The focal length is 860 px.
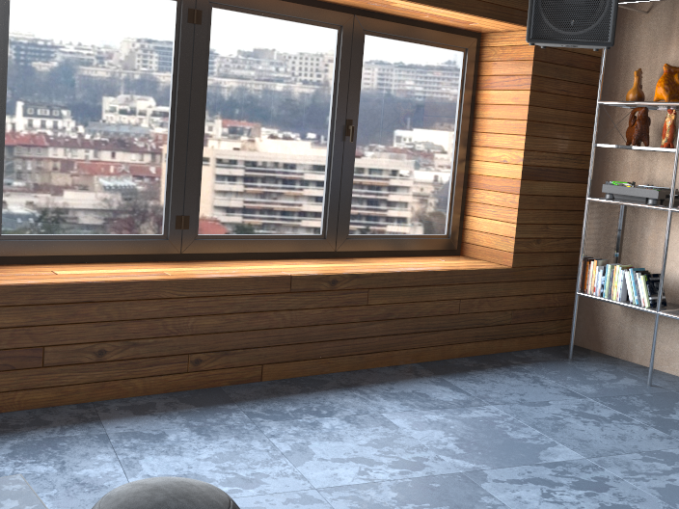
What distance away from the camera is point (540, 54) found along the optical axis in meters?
5.02

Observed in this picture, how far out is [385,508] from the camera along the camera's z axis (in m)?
2.90

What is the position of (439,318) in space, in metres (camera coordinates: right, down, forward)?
(0.57, 0.37, 4.88)

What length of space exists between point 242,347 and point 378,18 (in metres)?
2.06

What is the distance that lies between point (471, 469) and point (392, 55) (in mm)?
2621

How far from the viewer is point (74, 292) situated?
12.0 ft

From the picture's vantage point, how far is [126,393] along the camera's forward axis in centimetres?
385

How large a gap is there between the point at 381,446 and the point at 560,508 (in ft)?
2.56

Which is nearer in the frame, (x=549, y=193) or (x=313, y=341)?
(x=313, y=341)

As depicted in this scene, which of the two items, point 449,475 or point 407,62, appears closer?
point 449,475

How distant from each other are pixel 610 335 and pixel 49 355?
11.2 ft

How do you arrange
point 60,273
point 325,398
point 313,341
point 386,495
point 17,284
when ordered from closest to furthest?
point 386,495 → point 17,284 → point 60,273 → point 325,398 → point 313,341

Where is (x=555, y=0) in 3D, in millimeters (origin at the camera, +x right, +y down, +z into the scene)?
(1227, -1447, 4794)

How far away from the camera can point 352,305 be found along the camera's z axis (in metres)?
4.50

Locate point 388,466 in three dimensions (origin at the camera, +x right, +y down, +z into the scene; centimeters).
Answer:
(19, 81, 327)

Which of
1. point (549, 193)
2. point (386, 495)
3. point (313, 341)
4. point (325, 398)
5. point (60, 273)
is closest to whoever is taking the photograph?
point (386, 495)

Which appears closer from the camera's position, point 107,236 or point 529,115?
point 107,236

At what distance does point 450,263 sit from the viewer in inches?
201

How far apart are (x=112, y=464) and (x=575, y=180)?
3.45 m

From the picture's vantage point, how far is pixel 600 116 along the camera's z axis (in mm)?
5394

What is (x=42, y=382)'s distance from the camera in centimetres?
363

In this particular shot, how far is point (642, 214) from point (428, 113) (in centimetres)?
145

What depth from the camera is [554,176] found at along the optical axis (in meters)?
5.25
